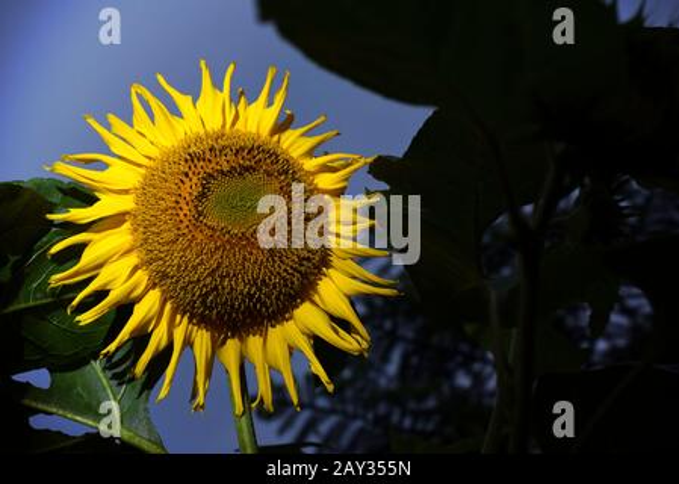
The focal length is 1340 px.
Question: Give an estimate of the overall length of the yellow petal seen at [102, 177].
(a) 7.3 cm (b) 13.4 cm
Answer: (a)

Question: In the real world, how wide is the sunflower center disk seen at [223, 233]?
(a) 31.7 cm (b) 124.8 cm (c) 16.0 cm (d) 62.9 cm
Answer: (c)

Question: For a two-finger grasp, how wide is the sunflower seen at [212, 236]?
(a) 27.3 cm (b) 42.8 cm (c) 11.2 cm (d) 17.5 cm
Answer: (a)

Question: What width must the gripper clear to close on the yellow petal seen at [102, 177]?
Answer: 1.7 cm

